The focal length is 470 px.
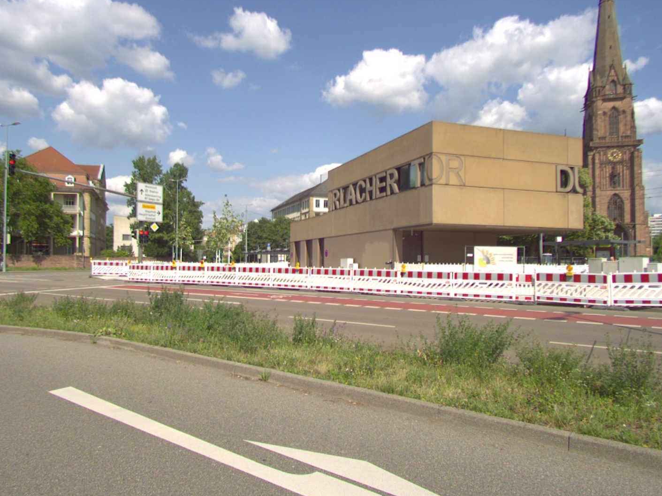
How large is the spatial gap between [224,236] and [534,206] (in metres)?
19.7

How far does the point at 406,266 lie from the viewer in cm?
2414

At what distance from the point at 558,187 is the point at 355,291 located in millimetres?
12447

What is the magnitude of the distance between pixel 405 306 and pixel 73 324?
931 centimetres

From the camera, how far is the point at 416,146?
23228 millimetres

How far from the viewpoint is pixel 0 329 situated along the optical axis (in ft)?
27.7

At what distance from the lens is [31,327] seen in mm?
8537

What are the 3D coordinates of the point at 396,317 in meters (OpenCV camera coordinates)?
(1.64, 1.70, 11.96)

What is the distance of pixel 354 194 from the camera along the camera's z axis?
30.3m

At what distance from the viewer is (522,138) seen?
79.0 feet

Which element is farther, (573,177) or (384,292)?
(573,177)

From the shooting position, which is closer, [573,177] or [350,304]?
[350,304]

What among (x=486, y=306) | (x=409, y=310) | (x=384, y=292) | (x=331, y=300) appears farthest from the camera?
(x=384, y=292)

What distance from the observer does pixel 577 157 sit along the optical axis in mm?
25209

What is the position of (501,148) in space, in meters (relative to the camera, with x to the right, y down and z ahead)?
(8.21, -4.70, 23.40)

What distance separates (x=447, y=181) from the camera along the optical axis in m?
22.2

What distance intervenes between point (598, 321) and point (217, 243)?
33524 mm

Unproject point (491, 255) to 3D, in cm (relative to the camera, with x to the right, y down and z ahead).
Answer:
(793, 37, 2396)

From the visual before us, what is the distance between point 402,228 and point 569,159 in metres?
9.19

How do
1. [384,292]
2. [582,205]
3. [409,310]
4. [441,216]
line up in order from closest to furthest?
1. [409,310]
2. [384,292]
3. [441,216]
4. [582,205]

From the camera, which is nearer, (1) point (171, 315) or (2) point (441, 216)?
(1) point (171, 315)

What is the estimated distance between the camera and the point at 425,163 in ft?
73.8

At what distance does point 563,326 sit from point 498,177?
1384 centimetres
